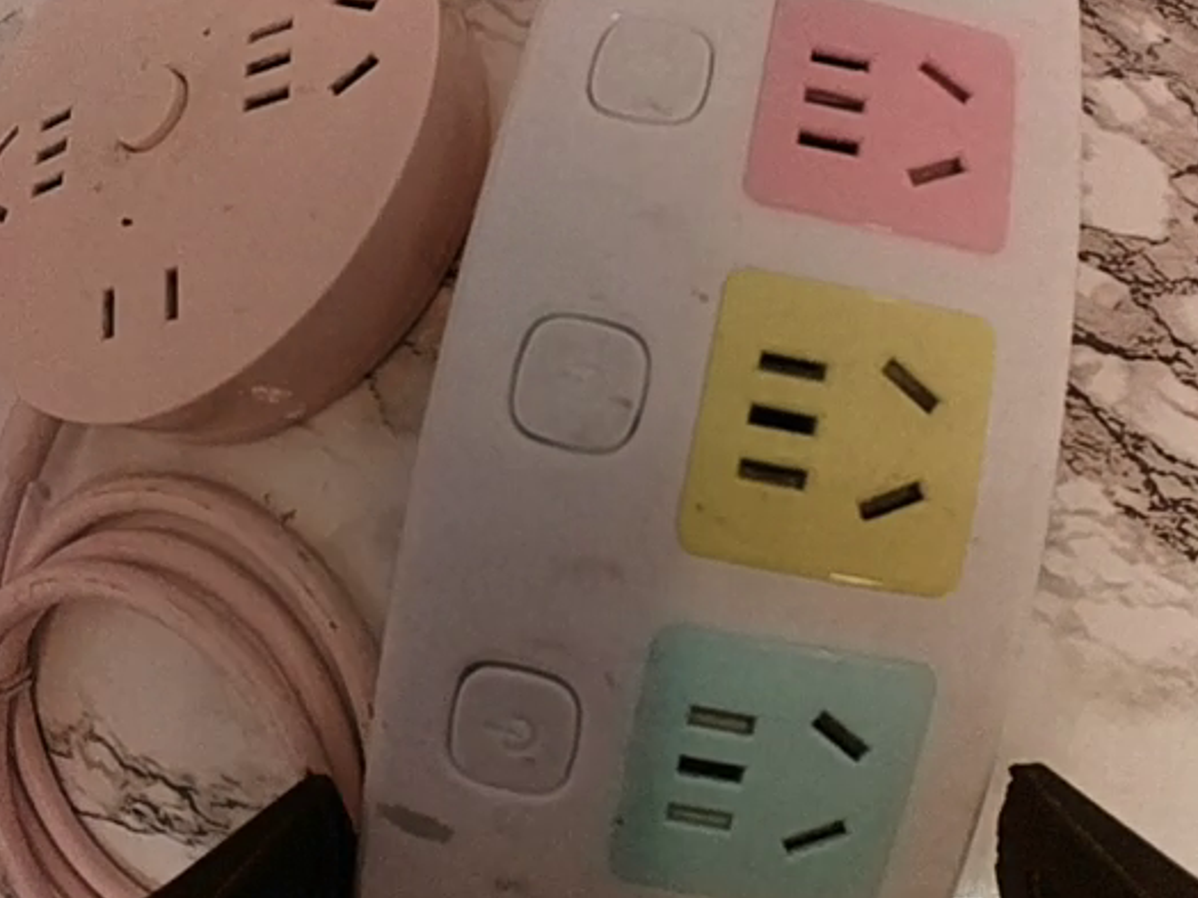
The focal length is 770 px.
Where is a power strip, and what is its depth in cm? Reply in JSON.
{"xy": [737, 464], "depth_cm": 8.7}
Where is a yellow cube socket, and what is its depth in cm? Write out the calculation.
Location: (844, 414)
Endpoints: (814, 577), (868, 295)
Span in pixels = √((868 - 814)² + (577 - 295)²) = 287 px
Real span ≈ 3.4 cm
Distance from the camera = focal length × real span / span in pixels = 770 × 3.4 / 287 = 9.1 cm
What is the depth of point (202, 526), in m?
0.117
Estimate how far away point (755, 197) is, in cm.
9.0
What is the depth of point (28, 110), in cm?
9.8
